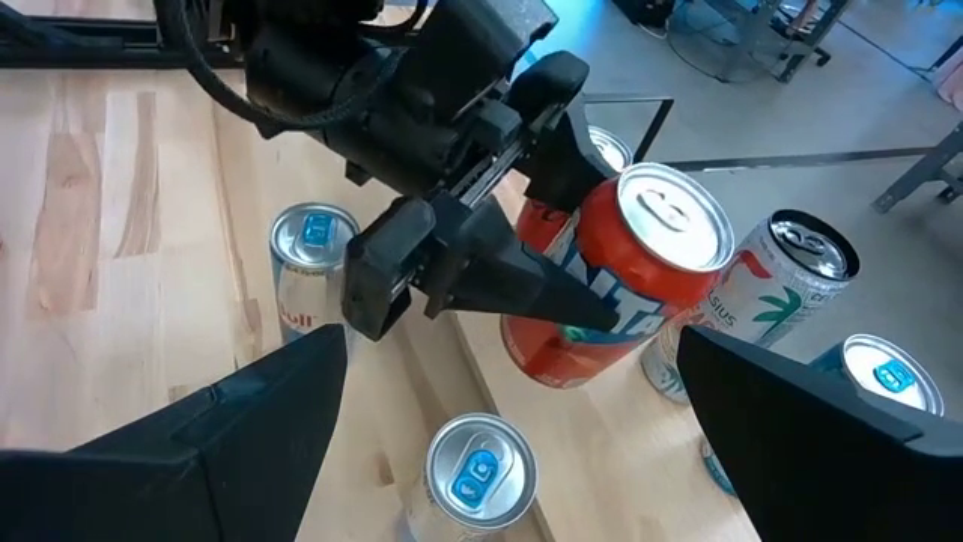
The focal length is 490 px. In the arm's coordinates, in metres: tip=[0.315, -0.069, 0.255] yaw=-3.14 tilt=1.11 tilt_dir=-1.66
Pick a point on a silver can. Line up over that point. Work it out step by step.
Silver can: at (316, 228)
Where the gripper would land: (443, 519)
Offset right in the picture ≈ -0.085 m
Offset up in the picture ≈ 0.151 m
Picture right, in the arm's axes = (cos(yaw), sin(yaw)) = (cos(-3.14), sin(-3.14)) = (-1.000, -0.002)
Picture up, in the arm's axes = (-sin(yaw), cos(yaw)) = (0.002, -1.000)
Move = offset right * picture right + offset up * picture up = -0.085 * (-1.000, -0.002) + 0.151 * (0.002, -1.000) = (0.085, -0.151) m
Target = tip + move = (0.315, -0.069) + (0.085, -0.151) = (0.400, -0.220) m
Distance to move = sqrt(0.085^2 + (-0.151)^2) = 0.173 m
Lined up before the move (within 0.02 m)? 0.173 >= 0.02, so no
